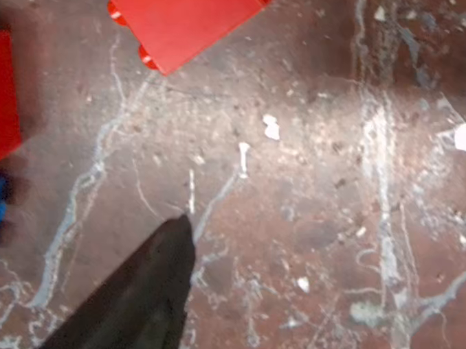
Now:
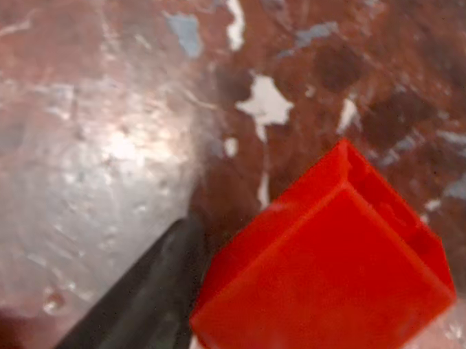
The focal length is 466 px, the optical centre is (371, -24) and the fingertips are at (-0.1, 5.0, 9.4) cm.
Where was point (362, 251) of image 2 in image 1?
out of view
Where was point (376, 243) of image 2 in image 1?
out of view
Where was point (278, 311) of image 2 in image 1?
out of view
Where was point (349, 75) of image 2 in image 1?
out of view
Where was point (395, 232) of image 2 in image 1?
out of view
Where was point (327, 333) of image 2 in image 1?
[185, 13]
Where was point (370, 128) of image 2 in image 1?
out of view
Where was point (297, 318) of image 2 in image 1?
[169, 1]
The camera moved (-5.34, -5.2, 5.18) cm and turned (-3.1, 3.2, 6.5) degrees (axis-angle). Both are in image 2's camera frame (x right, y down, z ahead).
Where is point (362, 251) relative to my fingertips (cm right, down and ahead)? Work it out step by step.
Same point in image 1: out of view, so can't triangulate
Depth by eye ≈ 8.3 cm
Right of the camera ≈ -0.1 cm
Down from the camera ≈ 4.6 cm
Offset = (right, down, depth) - fingertips = (-0.1, 4.6, 8.3) - (-0.1, 5.0, 9.4) = (0.0, -0.4, -1.1) cm
If I closed now, would that point be between the fingertips? yes
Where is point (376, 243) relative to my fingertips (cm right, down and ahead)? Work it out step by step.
Same point in image 1: out of view, so can't triangulate
Depth by eye ≈ 8.3 cm
Right of the camera ≈ 0.1 cm
Down from the camera ≈ 4.5 cm
Offset = (right, down, depth) - fingertips = (0.1, 4.5, 8.3) - (-0.1, 5.0, 9.4) = (0.2, -0.5, -1.1) cm
If I closed now, would that point be between the fingertips? maybe
